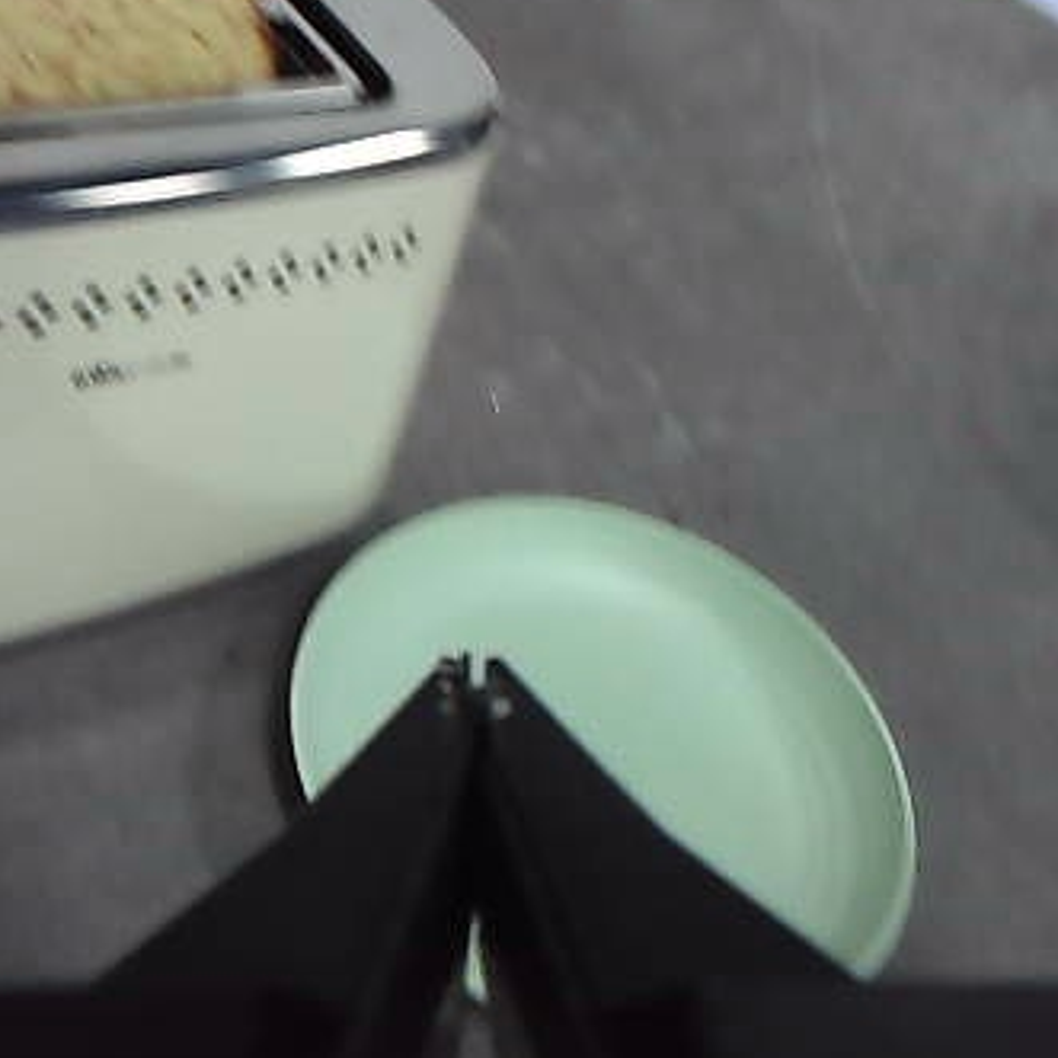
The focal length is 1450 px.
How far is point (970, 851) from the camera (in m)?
0.485
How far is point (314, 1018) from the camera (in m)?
0.068
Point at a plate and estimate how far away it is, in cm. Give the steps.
Pixel: (685, 669)
Opposite edges: (317, 605), (905, 794)
Span in pixels = sqrt((905 - 317)^2 + (794 - 605)^2) = 618 px
Physical span: about 20.6 cm
Distance = focal length * physical span / span in pixels = 1450 * 20.6 / 618 = 48.3 cm
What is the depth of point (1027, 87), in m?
0.952
